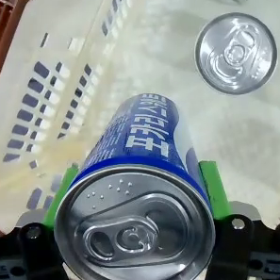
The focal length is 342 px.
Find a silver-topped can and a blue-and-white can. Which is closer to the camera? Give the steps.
Silver-topped can: pixel (236, 53), depth ≈ 20.3 cm
Blue-and-white can: pixel (137, 169), depth ≈ 10.0 cm
Depths: 10.0 < 20.3
Answer: blue-and-white can
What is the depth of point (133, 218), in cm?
10.0
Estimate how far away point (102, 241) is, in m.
0.103
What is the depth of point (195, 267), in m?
0.102
